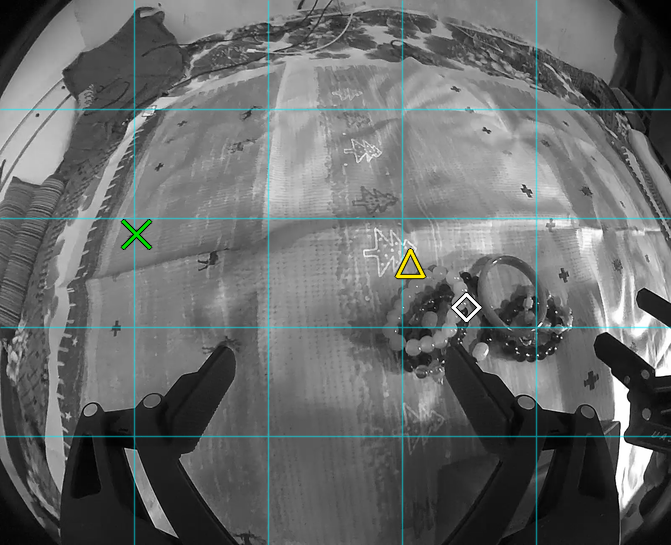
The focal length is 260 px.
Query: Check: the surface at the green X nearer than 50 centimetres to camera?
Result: yep
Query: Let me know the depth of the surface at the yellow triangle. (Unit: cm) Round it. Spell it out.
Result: twenty centimetres
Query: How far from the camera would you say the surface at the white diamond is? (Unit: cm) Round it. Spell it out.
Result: eighteen centimetres
